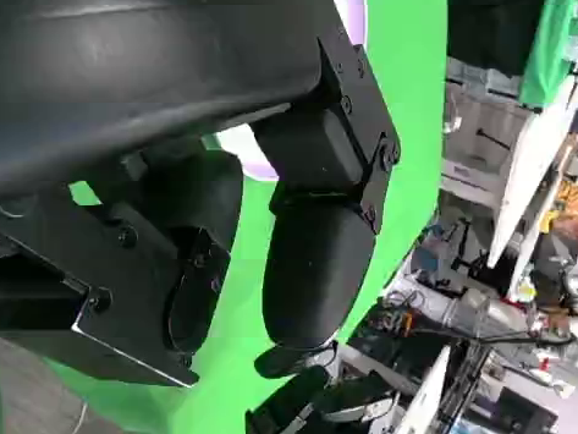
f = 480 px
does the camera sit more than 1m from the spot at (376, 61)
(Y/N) N
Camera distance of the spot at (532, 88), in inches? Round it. 39in
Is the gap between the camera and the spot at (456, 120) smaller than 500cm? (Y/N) Y
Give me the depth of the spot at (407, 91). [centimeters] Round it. 62cm
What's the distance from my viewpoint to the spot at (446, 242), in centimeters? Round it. 344cm
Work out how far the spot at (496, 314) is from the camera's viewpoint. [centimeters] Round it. 255cm
